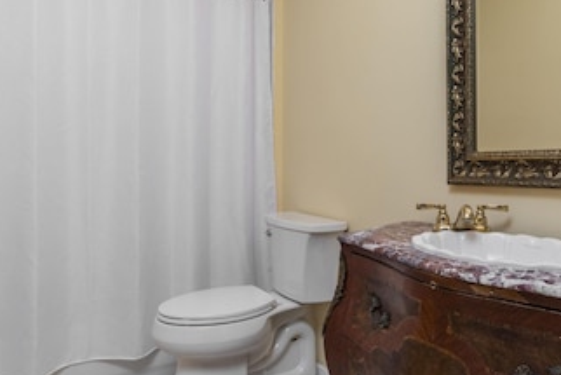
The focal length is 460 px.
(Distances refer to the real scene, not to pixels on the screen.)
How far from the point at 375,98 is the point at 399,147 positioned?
0.75ft

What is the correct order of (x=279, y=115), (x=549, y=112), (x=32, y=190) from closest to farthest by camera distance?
(x=549, y=112)
(x=32, y=190)
(x=279, y=115)

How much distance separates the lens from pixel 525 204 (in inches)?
46.5

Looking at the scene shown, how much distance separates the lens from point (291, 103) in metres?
2.26

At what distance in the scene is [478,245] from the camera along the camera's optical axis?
3.80 ft

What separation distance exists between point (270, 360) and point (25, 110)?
1390 mm

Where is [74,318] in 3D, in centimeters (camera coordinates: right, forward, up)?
(-83, 198, -53)

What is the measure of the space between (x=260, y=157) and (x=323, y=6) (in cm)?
78

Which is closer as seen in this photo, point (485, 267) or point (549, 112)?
point (485, 267)

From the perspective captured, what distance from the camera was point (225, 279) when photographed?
2229 mm

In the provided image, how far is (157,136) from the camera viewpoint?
209cm

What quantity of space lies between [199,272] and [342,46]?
121cm

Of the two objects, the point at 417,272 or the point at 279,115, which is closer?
the point at 417,272

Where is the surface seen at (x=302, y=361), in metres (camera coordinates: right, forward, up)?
(0.11, 2.04, -0.76)

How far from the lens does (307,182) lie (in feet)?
7.03

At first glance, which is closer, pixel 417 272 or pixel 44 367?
pixel 417 272

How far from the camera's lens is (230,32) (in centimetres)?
220

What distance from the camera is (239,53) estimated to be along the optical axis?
7.29 feet

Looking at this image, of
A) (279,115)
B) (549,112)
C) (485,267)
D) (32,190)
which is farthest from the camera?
(279,115)

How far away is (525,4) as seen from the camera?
3.83 feet

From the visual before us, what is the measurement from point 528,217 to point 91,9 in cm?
182

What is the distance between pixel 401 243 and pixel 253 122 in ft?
4.53

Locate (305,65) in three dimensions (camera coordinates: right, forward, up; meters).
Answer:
(0.13, 2.13, 0.58)
